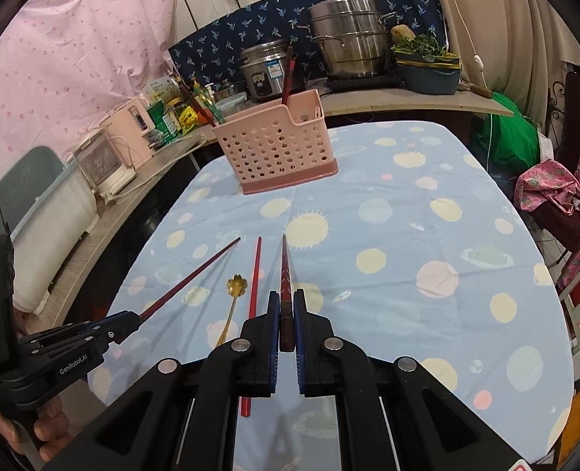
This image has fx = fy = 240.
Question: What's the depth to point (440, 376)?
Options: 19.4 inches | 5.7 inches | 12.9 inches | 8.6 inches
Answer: 5.7 inches

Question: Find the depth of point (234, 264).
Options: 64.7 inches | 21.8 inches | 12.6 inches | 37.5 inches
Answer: 12.6 inches

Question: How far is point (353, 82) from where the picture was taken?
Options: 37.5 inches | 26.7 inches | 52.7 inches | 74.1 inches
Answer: 26.7 inches

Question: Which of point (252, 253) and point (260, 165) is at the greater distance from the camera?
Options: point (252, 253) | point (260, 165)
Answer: point (260, 165)

